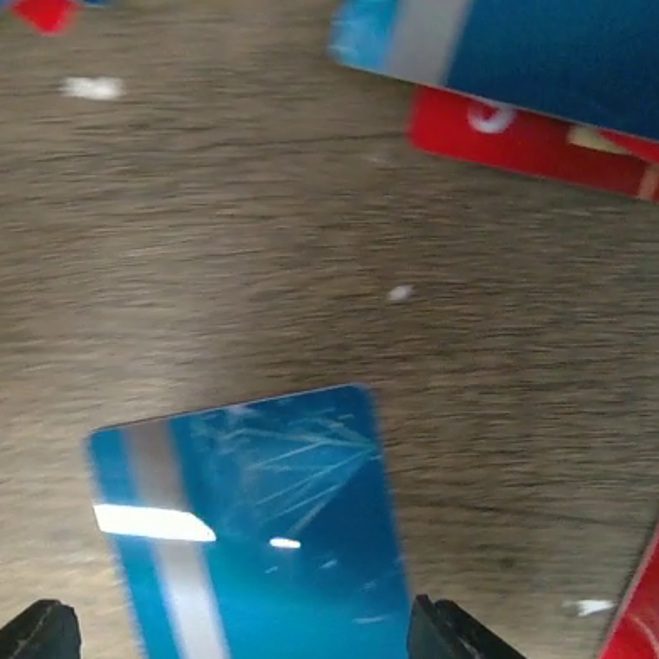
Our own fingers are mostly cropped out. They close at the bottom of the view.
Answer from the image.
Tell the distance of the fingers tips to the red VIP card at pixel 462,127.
8.4 cm.
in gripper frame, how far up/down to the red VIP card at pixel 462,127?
Up 6.8 cm.
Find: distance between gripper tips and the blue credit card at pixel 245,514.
3.0 cm.
